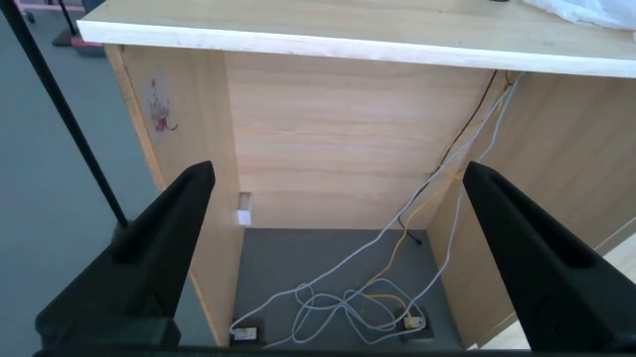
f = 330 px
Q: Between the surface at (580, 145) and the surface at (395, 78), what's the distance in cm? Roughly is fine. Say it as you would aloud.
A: forty-four centimetres
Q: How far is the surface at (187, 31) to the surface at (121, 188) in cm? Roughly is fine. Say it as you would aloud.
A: one hundred twenty-one centimetres
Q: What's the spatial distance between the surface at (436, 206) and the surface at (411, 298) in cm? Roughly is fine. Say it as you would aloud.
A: thirty-six centimetres
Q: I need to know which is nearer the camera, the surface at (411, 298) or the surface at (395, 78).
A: the surface at (395, 78)
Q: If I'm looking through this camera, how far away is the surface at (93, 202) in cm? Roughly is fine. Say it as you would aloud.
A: one hundred twenty-three centimetres
